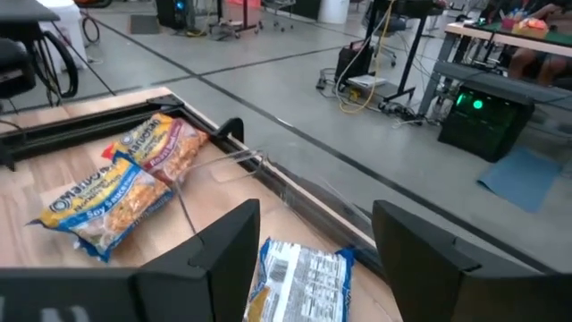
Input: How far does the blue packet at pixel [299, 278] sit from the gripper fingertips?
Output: 16 centimetres
